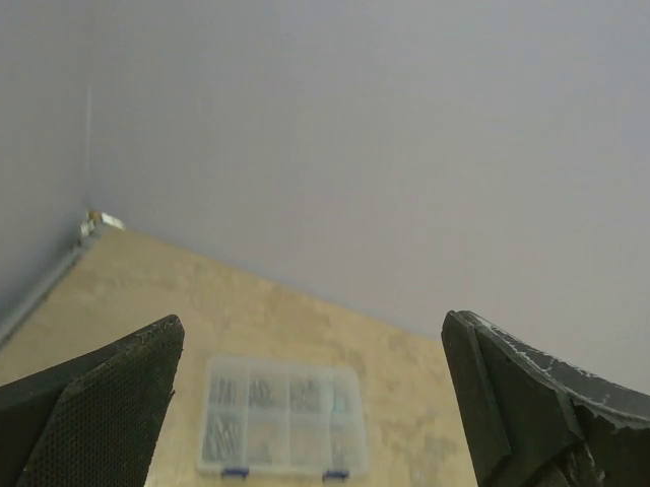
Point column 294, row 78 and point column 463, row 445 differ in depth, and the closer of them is point column 294, row 78.
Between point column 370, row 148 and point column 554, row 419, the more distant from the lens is point column 370, row 148.
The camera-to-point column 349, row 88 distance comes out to 52.3 centimeters.
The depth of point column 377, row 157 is 57.3 centimeters.
